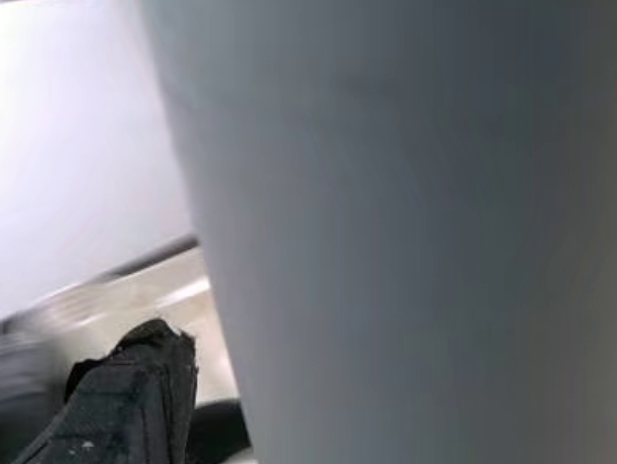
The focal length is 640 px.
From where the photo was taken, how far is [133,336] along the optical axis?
0.10 meters

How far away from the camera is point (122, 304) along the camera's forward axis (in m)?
0.43

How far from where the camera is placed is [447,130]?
0.158ft

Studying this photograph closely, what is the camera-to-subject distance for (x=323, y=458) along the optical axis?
6.1cm

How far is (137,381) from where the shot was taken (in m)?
0.08

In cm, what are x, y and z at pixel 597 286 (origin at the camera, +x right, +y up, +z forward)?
(2.4, -0.4, 5.2)

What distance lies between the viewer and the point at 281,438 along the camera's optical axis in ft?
0.22

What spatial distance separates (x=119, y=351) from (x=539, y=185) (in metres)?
0.07

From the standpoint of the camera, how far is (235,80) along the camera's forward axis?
0.06 meters

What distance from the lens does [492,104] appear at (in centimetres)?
4.7

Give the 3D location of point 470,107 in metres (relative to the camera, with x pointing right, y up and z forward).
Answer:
(0.012, 0.009, 0.047)

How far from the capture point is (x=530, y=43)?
46 mm

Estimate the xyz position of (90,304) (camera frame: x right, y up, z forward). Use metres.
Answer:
(-0.149, -0.050, 0.431)

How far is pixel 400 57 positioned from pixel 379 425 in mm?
32

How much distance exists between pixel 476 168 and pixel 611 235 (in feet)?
0.04
